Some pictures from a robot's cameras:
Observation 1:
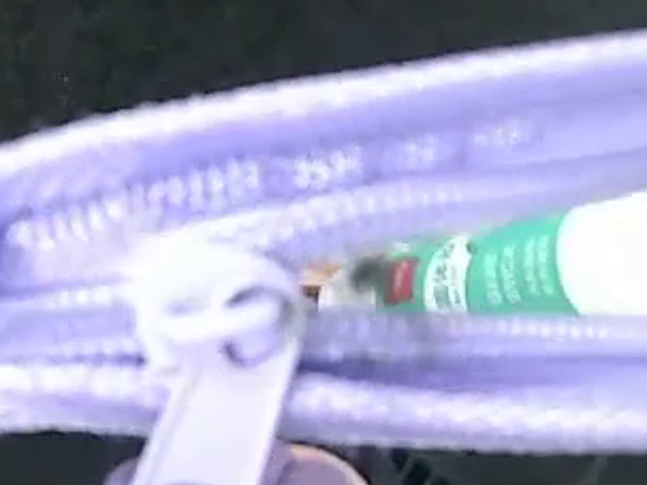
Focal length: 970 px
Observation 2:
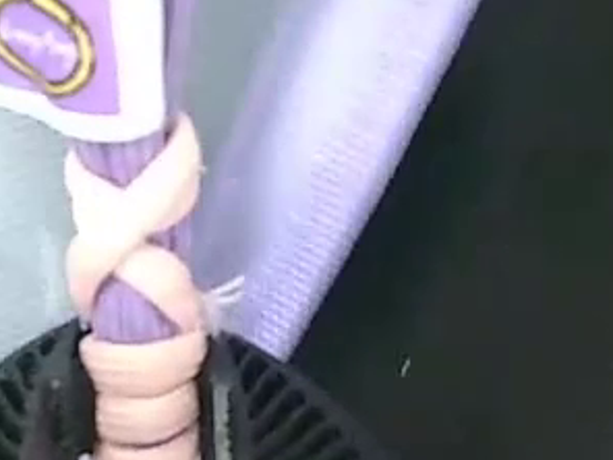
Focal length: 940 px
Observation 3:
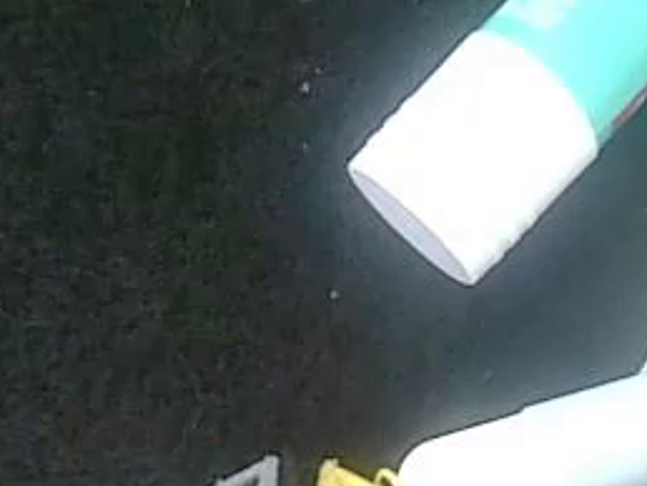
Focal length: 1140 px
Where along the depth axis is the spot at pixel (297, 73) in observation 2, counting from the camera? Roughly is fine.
Looks like 19 centimeters.
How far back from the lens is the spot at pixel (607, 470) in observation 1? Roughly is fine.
Close to 29 centimeters.
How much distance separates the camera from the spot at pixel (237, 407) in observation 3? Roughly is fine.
It's 14 centimeters away.
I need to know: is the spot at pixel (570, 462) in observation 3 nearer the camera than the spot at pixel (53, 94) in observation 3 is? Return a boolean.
true
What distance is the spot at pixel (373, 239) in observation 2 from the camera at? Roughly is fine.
Roughly 20 centimeters from the viewpoint.
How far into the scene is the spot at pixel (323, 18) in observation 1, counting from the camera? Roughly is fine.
30 centimeters.
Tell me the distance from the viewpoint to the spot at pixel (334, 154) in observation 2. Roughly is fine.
That's 19 centimeters.
